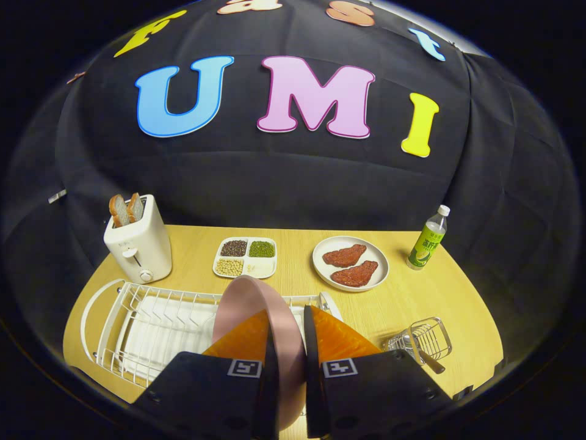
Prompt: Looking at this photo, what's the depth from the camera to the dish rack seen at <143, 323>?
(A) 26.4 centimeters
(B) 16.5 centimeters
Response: A

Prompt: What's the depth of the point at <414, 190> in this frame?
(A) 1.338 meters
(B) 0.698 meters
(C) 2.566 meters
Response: B

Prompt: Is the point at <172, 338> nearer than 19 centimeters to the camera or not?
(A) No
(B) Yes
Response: A

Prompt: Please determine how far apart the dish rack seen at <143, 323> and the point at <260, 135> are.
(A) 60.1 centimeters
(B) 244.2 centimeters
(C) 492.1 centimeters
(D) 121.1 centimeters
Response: A

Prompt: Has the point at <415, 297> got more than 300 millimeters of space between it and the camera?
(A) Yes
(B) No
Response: A

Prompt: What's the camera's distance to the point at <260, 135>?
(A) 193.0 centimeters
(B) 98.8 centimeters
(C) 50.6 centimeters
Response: C

